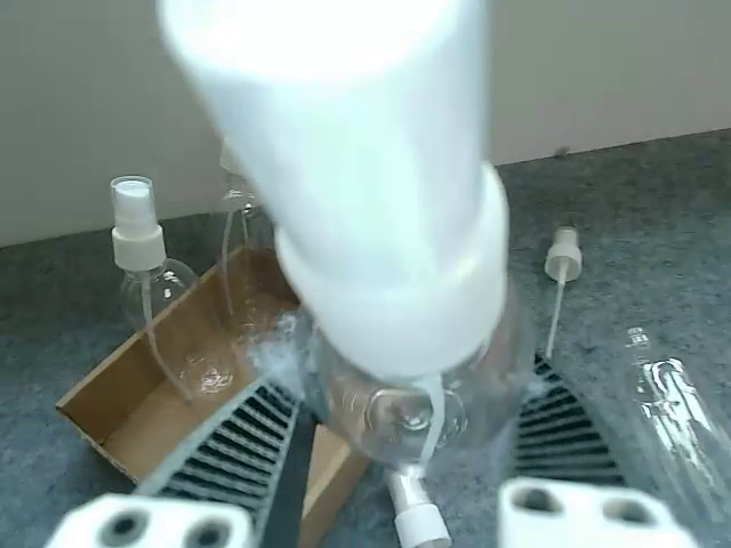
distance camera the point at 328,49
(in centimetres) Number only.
5.1

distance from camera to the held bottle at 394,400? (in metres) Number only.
0.098

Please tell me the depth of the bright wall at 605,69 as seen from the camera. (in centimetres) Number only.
42.2

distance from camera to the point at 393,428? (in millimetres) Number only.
100

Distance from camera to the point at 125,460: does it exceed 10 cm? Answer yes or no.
Yes.

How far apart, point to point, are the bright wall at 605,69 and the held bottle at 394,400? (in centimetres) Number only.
42.2

